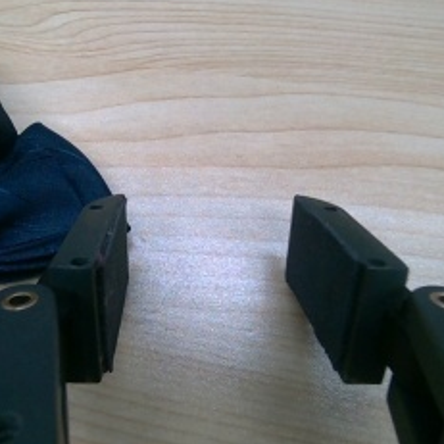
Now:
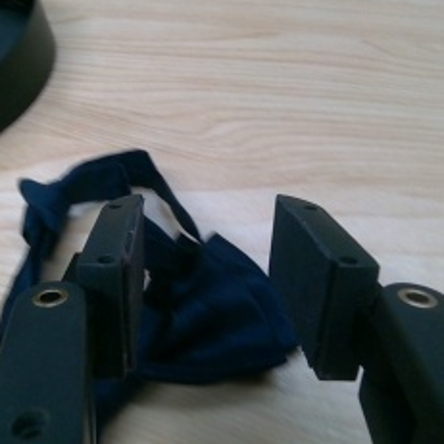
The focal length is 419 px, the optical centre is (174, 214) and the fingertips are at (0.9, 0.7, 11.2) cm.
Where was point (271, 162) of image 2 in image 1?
[109, 51]
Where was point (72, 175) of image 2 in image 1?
out of view
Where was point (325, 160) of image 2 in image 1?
[168, 47]
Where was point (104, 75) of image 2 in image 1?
out of view
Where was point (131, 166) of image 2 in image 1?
out of view
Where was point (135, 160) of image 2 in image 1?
out of view
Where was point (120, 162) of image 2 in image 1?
out of view
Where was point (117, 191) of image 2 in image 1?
out of view
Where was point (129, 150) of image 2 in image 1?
out of view
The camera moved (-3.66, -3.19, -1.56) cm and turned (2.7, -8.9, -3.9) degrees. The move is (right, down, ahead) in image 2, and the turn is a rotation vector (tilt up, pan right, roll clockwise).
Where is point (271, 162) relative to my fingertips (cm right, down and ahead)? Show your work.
In image 1: (109, 51)
Lens distortion: small
With the camera's turn undone = (109, 51) rotated by (-2.7, 8.9, 3.9) degrees = (185, 73)
Disparity in y = 73 - 162 = -89 px
Pixels from centre = 73 - 214 = -141 px
Depth = (focal length * move down - pixels from centre * move ahead) / disparity = (419 * (-3.19) - (-141) * (-1.56)) / (-89) = (-1336.61 - 219.96) / (-89) = -1556.57 / (-89) = 17.5 cm
Right of the camera = (x - centre x) * depth / focal length = (271 - 174) * 17.5 / 419 = 4.1 cm
Down from the camera = (y - centre y) * depth / focal length = (162 - 214) * 17.5 / 419 = -2.2 cm
Offset = (right, down, depth) - fingertips = (4.1, -2.2, 17.5) - (0.9, 0.7, 11.2) = (3.2, -2.9, 6.3) cm
Would closing now pinch that exact spot? no
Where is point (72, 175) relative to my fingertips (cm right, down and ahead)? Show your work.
In image 1: out of view, so can't triangulate
Depth by eye: about 16.8 cm
Right of the camera = (x - centre x) * depth / focal length = (72 - 174) * 16.8 / 419 = -4.1 cm
Down from the camera = (y - centre y) * depth / focal length = (175 - 214) * 16.8 / 419 = -1.6 cm
Offset = (right, down, depth) - fingertips = (-4.1, -1.6, 16.8) - (0.9, 0.7, 11.2) = (-5.0, -2.3, 5.6) cm
Would closing now pinch that exact spot? no
